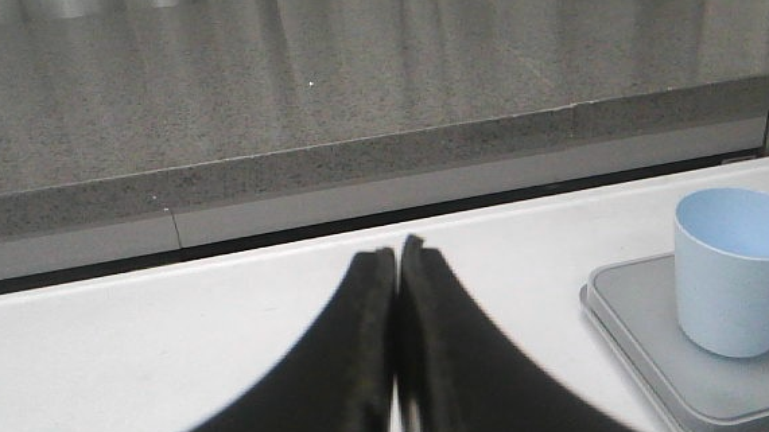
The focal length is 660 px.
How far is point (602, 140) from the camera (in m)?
0.646
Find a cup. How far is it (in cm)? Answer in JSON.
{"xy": [744, 271], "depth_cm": 36.6}
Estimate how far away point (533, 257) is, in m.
0.567
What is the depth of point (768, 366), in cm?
39.9
